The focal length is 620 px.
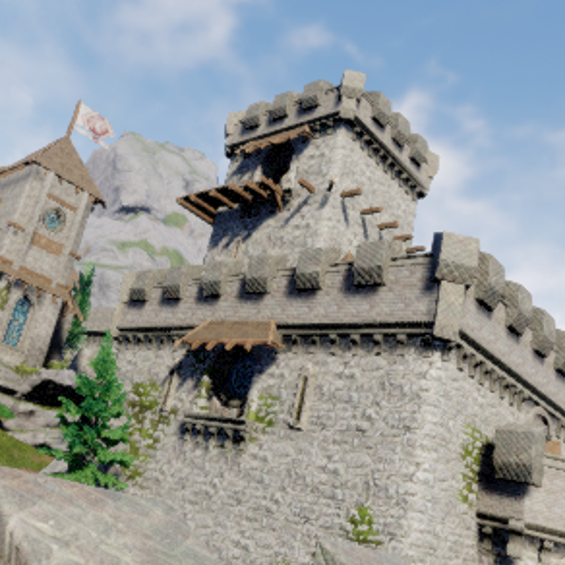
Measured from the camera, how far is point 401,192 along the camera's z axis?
145ft

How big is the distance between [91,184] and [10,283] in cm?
1135

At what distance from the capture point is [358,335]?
25269 mm

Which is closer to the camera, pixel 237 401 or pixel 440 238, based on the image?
pixel 440 238

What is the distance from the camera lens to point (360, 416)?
24027mm

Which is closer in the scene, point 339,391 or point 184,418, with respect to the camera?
point 339,391

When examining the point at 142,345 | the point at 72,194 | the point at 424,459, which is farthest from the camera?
the point at 72,194

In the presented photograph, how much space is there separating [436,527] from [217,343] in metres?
13.0

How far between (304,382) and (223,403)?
17.4ft

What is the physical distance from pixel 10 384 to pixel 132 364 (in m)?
12.5

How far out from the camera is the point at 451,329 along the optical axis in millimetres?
23106

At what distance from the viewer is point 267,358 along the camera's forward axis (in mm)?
28019

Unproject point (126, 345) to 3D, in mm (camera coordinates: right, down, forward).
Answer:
(-9126, 3688, 35019)

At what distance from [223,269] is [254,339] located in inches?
199

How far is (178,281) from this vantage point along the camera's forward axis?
1290 inches

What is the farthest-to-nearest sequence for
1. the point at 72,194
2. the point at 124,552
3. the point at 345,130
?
the point at 72,194, the point at 345,130, the point at 124,552

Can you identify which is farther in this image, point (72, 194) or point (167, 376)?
point (72, 194)

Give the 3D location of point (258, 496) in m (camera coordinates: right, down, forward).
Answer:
(-1.10, 8.78, 25.40)

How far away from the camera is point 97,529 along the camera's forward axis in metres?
3.04

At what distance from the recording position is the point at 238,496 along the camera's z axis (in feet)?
85.3

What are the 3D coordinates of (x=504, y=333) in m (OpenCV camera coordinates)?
(8.87, 2.13, 26.71)

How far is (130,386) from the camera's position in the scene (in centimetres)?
3334

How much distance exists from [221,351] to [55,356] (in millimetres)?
25283
